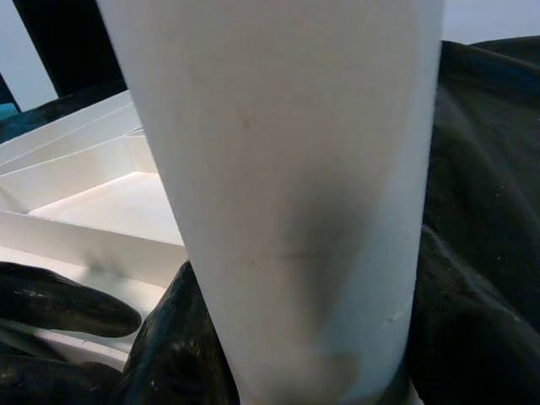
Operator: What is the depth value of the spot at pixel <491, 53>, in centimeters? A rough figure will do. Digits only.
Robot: 35
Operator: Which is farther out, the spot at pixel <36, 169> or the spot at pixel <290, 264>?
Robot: spot at pixel <36, 169>
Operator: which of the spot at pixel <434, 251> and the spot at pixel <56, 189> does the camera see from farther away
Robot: spot at pixel <56, 189>
